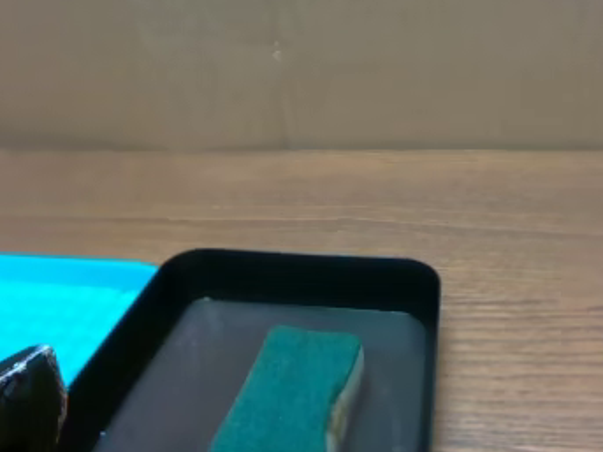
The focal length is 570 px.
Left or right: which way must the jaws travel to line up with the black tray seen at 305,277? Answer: left
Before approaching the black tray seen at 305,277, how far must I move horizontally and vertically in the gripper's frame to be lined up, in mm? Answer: left by 20 mm, then down by 159 mm
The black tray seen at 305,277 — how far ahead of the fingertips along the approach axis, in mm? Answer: 253 mm
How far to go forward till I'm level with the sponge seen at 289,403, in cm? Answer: 13.8 cm
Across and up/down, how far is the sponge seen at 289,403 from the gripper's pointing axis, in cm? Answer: left by 2.2 cm, then down by 15.4 cm
